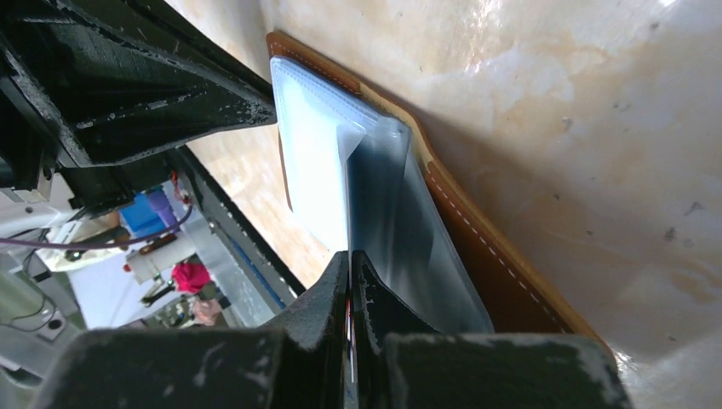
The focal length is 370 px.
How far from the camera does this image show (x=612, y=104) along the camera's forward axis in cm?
6.8

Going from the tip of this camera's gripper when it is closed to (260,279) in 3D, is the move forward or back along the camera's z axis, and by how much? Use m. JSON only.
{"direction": "forward", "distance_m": 0.282}

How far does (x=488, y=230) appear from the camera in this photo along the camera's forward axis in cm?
9.9

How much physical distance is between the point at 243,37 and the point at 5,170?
0.108 m

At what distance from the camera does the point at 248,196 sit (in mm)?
313

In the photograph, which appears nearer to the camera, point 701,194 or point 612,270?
point 701,194

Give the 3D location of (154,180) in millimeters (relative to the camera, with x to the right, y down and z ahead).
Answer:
(-290, -38, 512)

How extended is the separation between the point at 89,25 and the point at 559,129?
128mm

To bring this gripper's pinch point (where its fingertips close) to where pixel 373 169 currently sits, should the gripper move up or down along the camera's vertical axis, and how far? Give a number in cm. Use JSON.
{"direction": "up", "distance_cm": 3.3}

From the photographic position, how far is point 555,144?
80mm

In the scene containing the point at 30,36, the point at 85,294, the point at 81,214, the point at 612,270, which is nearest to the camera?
the point at 612,270

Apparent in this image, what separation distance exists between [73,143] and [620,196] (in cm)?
16.9

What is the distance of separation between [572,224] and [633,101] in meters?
0.031

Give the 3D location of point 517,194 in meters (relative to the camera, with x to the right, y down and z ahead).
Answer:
(0.040, -0.003, 0.095)

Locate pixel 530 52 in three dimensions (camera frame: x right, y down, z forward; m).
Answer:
(0.035, -0.032, 0.075)

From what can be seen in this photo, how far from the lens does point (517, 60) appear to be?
0.078 metres

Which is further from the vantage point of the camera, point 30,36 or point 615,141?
point 30,36

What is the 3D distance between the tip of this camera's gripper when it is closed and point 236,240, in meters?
0.334

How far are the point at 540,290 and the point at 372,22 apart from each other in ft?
0.285

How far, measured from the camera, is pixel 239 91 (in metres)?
0.151

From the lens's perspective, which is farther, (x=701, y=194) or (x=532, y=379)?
(x=701, y=194)

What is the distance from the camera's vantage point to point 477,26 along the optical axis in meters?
0.081

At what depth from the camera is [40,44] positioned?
0.110m

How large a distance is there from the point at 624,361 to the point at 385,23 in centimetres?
10.9

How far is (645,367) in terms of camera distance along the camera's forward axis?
0.089 metres

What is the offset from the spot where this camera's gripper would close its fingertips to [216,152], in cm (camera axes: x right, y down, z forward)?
(-12.6, -6.9, 18.2)

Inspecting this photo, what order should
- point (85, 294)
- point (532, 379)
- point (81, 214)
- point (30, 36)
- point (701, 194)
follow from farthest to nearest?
1. point (85, 294)
2. point (81, 214)
3. point (30, 36)
4. point (701, 194)
5. point (532, 379)
